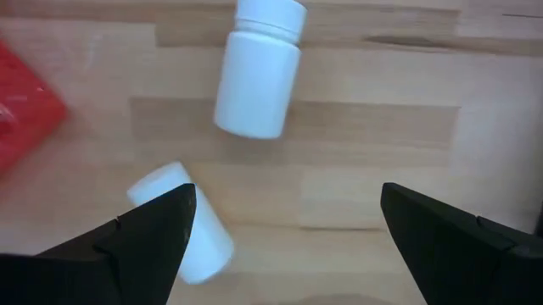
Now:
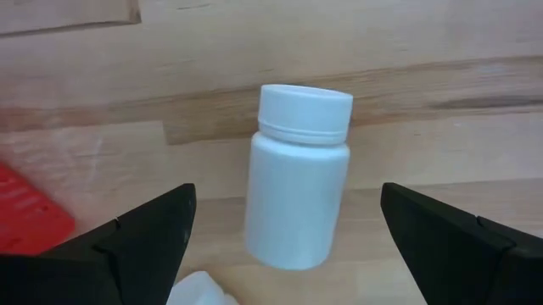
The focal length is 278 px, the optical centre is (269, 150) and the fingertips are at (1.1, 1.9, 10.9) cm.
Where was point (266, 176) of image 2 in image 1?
[238, 59]
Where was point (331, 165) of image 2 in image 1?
[286, 55]
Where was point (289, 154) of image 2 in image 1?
[260, 40]
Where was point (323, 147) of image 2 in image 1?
[283, 40]
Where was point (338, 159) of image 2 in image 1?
[293, 52]
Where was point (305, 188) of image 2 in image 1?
[267, 69]
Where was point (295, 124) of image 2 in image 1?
[264, 18]
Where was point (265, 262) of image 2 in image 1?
[233, 130]
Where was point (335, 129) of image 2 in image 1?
[293, 27]
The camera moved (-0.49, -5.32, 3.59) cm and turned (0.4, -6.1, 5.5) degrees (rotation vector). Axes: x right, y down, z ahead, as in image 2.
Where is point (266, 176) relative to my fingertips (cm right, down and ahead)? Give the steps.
In image 1: (238, 59)
Lens distortion: small
Corrected for the turn = (238, 59) rotated by (-0.4, 6.1, -5.5) degrees = (259, 64)
Disparity in y = 64 - 176 = -112 px
Pixels from centre = 64 - 150 = -86 px
Depth = (focal length * move down - pixels from centre * move ahead) / disparity = (278 * (-5.32) - (-86) * 3.59) / (-112) = (-1478.96 - (-308.74)) / (-112) = -1170.22 / (-112) = 10.4 cm
Right of the camera = (x - centre x) * depth / focal length = (266 - 269) * 10.4 / 278 = -0.1 cm
Down from the camera = (y - centre y) * depth / focal length = (176 - 150) * 10.4 / 278 = 1.0 cm
Offset = (right, down, depth) - fingertips = (-0.1, 1.0, 10.4) - (1.1, 1.9, 10.9) = (-1.2, -0.9, -0.5) cm
Between the fingers? maybe
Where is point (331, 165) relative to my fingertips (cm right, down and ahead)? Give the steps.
In image 1: (286, 55)
Lens distortion: small
Corrected for the turn = (286, 55) rotated by (-0.4, 6.1, -5.5) degrees = (307, 54)
Disparity in y = 54 - 165 = -111 px
Pixels from centre = 54 - 150 = -96 px
Depth = (focal length * move down - pixels from centre * move ahead) / disparity = (278 * (-5.32) - (-96) * 3.59) / (-111) = (-1478.96 - (-344.64)) / (-111) = -1134.32 / (-111) = 10.2 cm
Right of the camera = (x - centre x) * depth / focal length = (331 - 269) * 10.2 / 278 = 2.3 cm
Down from the camera = (y - centre y) * depth / focal length = (165 - 150) * 10.2 / 278 = 0.6 cm
Offset = (right, down, depth) - fingertips = (2.3, 0.6, 10.2) - (1.1, 1.9, 10.9) = (1.2, -1.3, -0.7) cm
Between the fingers? maybe
